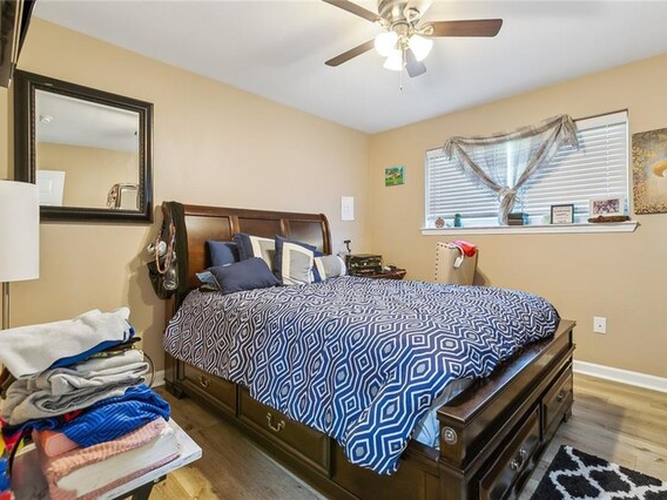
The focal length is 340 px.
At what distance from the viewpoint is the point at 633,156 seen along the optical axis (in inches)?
106

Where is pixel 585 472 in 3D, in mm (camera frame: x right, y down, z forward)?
(1232, 1088, 1636)

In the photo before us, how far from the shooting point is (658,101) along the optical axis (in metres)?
2.59

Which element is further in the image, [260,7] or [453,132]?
[453,132]

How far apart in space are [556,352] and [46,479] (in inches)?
84.7

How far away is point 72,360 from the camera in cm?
84

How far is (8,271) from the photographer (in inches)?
69.9

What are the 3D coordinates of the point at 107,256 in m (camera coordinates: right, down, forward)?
(-1.65, 0.05, 2.53)

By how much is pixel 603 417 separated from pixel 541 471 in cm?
87

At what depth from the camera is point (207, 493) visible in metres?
1.57

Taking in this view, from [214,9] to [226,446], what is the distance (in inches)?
103

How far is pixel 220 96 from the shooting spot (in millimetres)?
3156

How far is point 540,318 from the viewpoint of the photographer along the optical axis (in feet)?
6.12

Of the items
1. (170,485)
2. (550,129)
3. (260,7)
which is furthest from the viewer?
(550,129)

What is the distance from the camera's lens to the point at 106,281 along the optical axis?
252cm

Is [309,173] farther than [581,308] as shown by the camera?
Yes

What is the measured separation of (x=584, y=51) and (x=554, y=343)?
2269mm

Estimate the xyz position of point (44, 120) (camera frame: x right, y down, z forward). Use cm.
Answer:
(-189, -85, 228)

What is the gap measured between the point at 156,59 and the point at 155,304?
1.97m

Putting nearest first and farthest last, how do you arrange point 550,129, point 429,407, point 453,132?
1. point 429,407
2. point 550,129
3. point 453,132

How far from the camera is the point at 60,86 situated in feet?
7.63

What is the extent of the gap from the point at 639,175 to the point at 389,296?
235 centimetres

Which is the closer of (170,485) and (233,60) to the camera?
(170,485)
